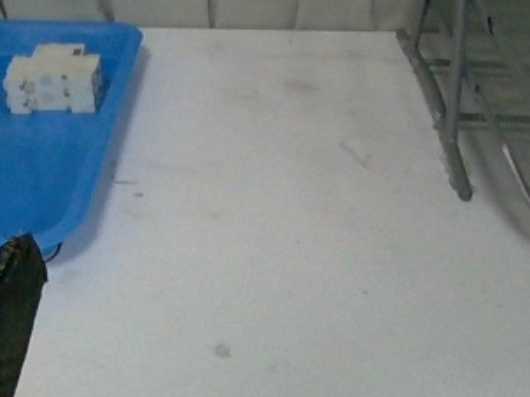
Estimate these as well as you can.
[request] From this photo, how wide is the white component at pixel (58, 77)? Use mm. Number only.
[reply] 81
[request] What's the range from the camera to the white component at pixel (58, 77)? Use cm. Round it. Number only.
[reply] 60
